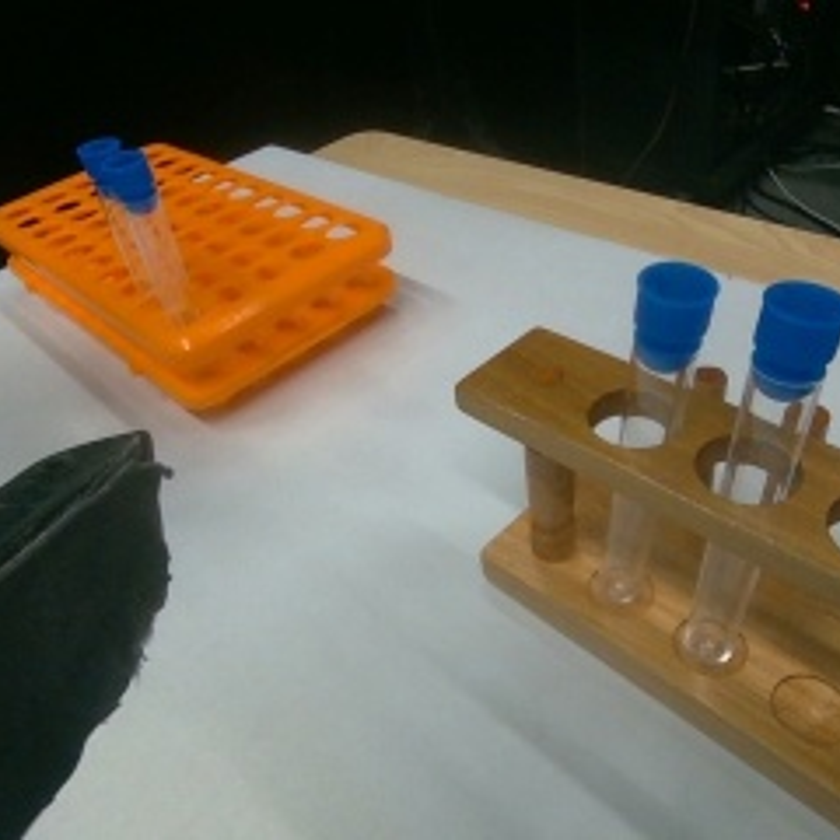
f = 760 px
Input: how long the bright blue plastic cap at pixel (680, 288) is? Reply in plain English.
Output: Probably 0.022 meters.
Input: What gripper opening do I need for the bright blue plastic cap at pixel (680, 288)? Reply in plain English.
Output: That'd be about 0.014 meters.
